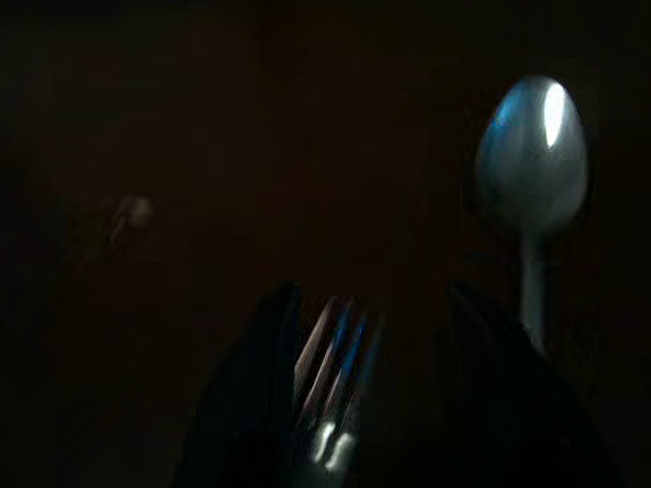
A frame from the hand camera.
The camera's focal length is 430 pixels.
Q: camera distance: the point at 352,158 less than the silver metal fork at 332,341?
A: No
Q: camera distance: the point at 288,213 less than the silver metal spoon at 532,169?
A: No
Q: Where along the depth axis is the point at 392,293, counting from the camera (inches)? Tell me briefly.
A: From the viewpoint of this photo, the point at 392,293 is 5.2 in away.
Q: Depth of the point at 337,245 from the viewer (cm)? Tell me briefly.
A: Seen from the camera, the point at 337,245 lies at a depth of 14.5 cm.
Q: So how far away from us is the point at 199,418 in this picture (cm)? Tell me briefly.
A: Seen from the camera, the point at 199,418 lies at a depth of 7.0 cm.
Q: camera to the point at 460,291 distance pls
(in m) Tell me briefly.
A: Looking through the camera, the point at 460,291 is about 0.098 m away.
